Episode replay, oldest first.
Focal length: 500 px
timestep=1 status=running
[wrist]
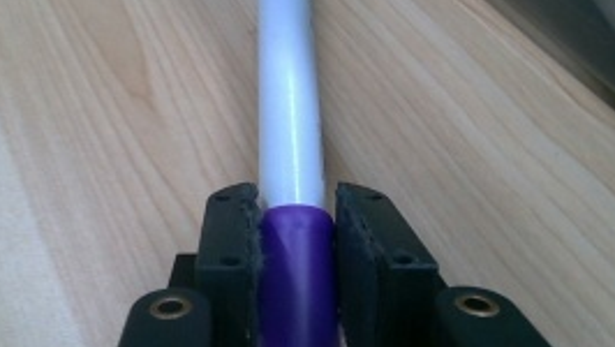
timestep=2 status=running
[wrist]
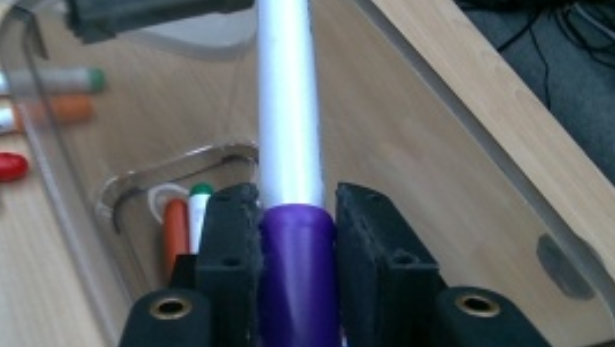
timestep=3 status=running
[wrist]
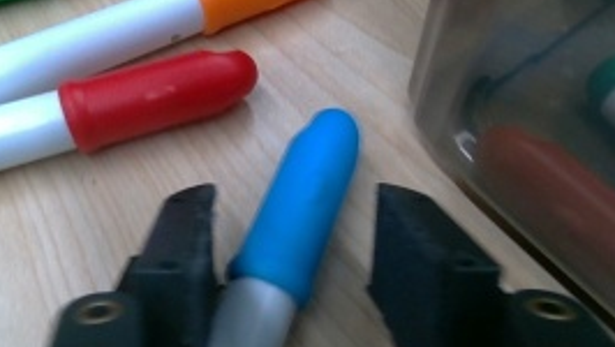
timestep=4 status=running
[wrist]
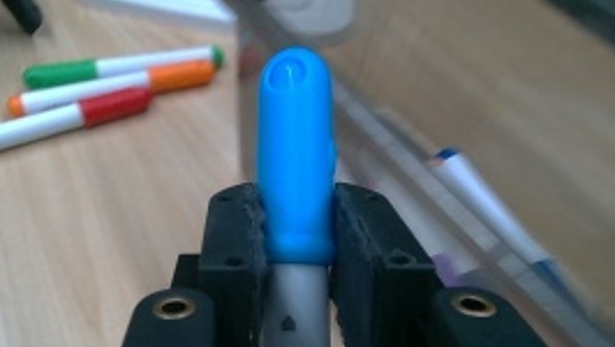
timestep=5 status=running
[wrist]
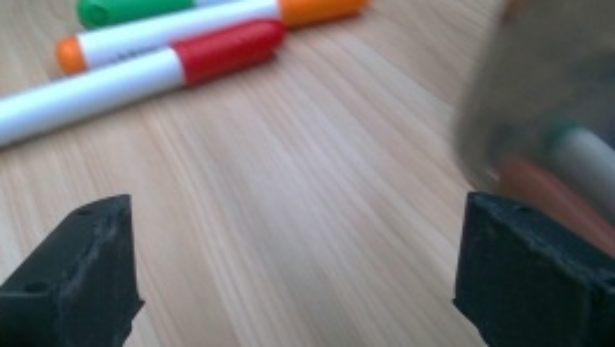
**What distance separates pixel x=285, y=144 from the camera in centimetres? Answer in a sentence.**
It's 18.4 cm away.

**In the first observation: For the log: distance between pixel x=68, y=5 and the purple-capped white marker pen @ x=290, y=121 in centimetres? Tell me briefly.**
Close to 9.4 cm.

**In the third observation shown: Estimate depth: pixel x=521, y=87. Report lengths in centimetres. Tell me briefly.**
Approximately 14.3 cm.

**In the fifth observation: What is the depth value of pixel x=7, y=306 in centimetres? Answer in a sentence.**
That's 5.9 cm.

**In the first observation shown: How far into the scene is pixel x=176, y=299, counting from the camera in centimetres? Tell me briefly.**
About 6.6 cm.

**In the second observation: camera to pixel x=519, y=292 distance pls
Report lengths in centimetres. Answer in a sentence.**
It's roughly 22.1 cm from the lens.

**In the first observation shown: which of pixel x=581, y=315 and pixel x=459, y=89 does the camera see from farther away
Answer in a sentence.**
Pixel x=459, y=89 is farther.

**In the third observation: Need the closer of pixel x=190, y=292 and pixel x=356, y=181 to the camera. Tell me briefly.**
Pixel x=190, y=292, by the look of it.

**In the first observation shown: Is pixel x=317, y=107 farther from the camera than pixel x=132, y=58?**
nope

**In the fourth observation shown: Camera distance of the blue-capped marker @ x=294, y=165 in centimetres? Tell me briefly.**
Somewhere near 9.9 cm.

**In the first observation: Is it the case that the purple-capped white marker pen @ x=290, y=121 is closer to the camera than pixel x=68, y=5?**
yep

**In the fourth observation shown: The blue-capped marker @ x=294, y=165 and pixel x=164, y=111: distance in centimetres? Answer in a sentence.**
I get 25.1 cm.

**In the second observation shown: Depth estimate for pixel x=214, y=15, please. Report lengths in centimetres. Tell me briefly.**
25.4 cm or so.

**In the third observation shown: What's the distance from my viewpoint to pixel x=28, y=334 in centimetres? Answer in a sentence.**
I'd say 9.7 cm.

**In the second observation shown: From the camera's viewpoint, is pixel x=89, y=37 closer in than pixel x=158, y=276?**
yep

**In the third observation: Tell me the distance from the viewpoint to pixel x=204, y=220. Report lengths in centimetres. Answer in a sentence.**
Its depth is about 8.1 cm.

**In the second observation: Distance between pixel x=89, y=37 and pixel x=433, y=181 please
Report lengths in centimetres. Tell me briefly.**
Roughly 17.2 cm.

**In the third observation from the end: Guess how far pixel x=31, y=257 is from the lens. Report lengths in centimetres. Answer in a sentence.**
The depth is 10.5 cm.

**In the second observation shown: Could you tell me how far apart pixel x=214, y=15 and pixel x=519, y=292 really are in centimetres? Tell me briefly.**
Around 19.2 cm.

